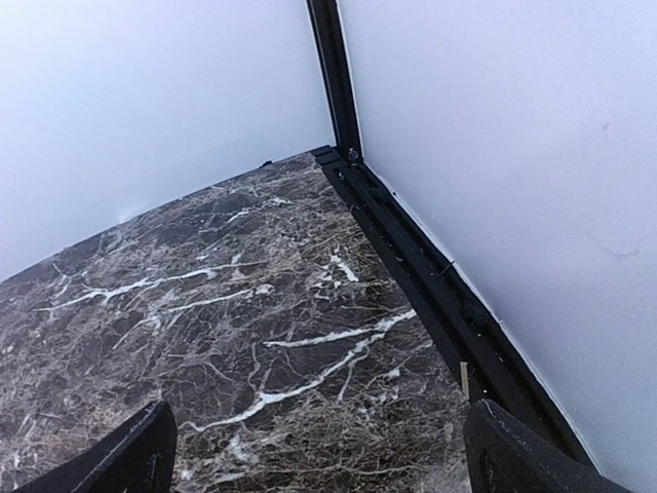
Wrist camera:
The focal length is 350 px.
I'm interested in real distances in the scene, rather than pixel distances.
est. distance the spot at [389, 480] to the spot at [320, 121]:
45.0 centimeters
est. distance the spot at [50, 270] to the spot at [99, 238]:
9.2 centimeters
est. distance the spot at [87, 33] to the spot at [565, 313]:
55.1 centimeters
